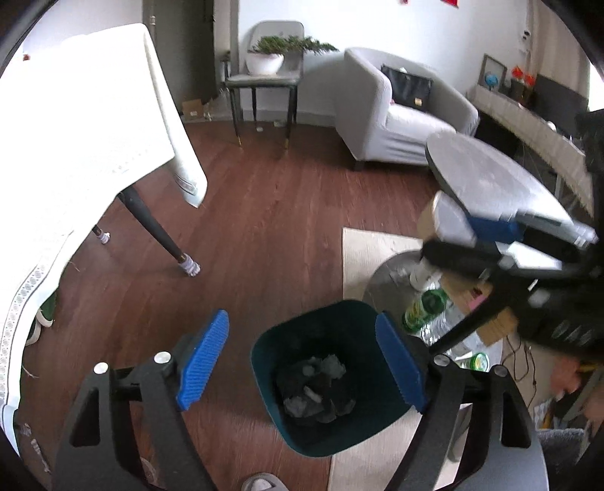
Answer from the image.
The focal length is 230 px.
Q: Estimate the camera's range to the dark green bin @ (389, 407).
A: about 318 mm
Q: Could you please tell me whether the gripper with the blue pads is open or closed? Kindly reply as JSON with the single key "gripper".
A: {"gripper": "open"}
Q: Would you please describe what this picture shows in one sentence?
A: A gripper with blue pads is above a dark green bin on a reddish-brown wooden floor, in a living room with a cloth-covered table, a grey armchair and a potted plant on a chair.
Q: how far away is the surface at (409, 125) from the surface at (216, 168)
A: about 995 mm
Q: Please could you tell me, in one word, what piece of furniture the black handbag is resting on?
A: Armchair
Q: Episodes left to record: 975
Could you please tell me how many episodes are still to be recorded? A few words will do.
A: 975 episodes
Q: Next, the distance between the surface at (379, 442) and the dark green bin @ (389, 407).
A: about 237 mm
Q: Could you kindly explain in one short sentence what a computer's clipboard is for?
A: It temporarily holds copied or cut data so that it can be pasted elsewhere.
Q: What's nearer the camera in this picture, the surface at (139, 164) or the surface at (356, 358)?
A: the surface at (139, 164)
